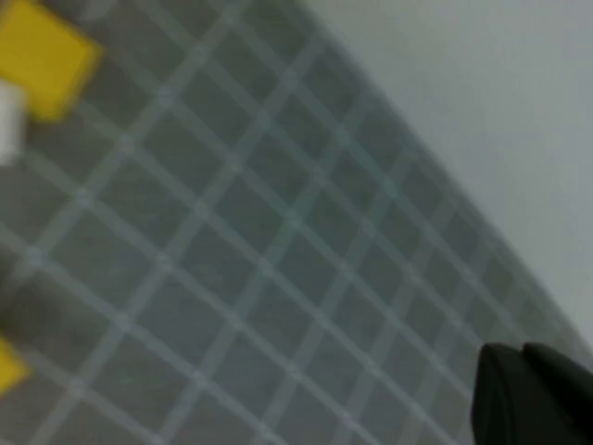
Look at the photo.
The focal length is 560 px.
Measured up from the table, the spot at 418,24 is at 57 mm.
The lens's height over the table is 284 mm.
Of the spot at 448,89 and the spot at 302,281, the spot at 302,281 is lower.
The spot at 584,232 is 68 mm above the table.
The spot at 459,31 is 78 mm above the table.
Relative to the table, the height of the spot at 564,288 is 23 mm.
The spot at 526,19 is 117 mm above the table.
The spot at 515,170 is 52 mm above the table.
